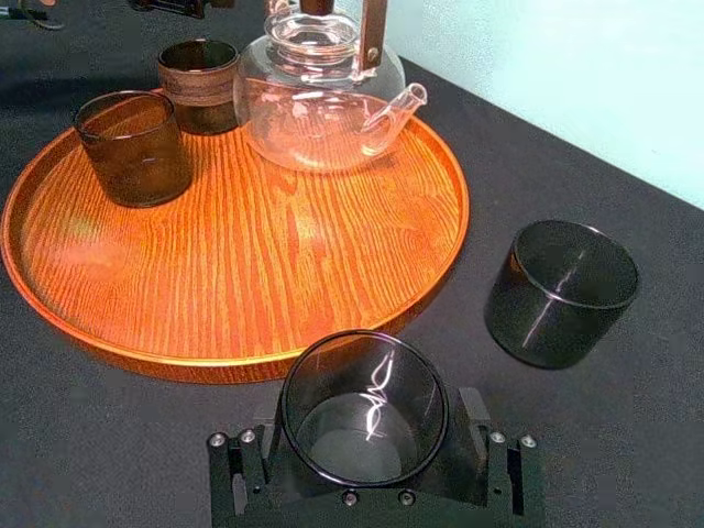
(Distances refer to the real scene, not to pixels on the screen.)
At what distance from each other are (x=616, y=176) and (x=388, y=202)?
0.21m

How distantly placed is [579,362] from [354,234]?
162 millimetres

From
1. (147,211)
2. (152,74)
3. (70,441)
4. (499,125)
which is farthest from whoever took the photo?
(152,74)

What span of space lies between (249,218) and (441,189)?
0.15 m

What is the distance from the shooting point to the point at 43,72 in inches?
18.27

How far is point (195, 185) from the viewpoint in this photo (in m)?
0.34

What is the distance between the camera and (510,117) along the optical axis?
0.44 metres

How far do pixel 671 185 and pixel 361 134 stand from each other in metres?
0.27

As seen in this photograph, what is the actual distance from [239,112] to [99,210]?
0.13 m

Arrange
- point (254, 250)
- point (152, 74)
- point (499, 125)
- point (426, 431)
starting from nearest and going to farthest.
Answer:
point (426, 431), point (254, 250), point (499, 125), point (152, 74)

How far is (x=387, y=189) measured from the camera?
344mm

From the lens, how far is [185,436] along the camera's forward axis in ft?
0.69

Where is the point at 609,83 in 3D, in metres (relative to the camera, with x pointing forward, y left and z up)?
(0.371, -0.221, 0.163)

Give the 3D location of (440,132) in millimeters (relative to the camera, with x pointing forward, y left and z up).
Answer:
(417, -83, 133)

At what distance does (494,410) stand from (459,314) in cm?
6.4

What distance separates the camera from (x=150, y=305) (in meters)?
0.26

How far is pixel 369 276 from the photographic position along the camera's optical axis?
11.03 inches

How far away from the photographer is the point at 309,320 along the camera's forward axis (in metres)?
0.26

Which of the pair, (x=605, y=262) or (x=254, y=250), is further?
(x=254, y=250)

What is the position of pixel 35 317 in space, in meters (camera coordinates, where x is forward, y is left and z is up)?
(0.253, 0.188, -0.028)

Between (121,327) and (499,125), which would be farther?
(499,125)

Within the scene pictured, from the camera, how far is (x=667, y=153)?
0.36m

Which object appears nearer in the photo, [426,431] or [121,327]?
[426,431]
